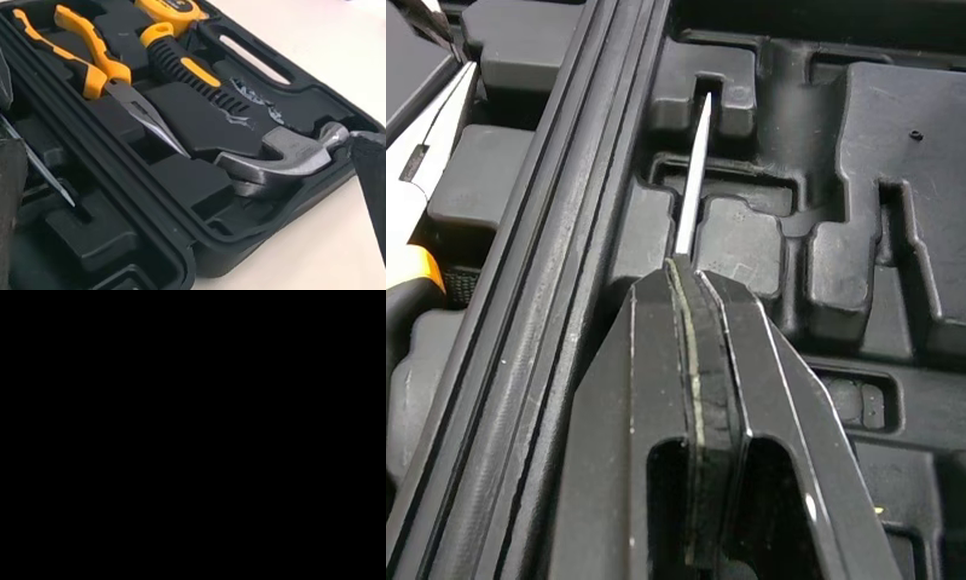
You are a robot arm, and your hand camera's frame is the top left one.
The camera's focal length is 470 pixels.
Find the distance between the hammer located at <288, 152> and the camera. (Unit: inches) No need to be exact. 11 in
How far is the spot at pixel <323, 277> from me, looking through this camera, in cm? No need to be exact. 25 cm
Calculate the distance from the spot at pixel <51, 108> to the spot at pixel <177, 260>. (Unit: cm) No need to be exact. 11 cm
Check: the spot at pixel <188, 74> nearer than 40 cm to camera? yes
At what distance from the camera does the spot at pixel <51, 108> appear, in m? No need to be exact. 0.24 m
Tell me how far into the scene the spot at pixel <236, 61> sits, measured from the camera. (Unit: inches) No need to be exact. 13 in
